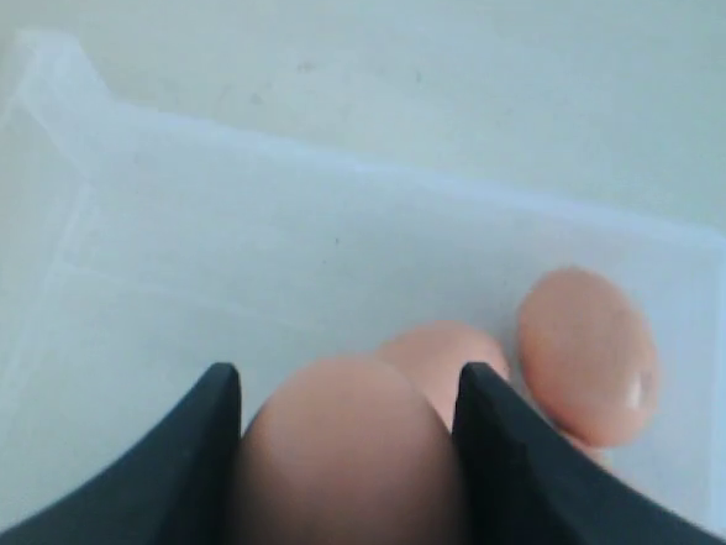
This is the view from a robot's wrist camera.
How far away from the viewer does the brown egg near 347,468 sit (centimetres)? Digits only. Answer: 8.7
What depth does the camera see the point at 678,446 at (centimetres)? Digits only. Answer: 22.1
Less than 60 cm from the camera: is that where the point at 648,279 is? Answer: Yes
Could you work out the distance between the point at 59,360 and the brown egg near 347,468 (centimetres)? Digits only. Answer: 18.7
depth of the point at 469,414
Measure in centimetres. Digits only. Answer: 10.9
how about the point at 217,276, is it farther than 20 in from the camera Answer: No
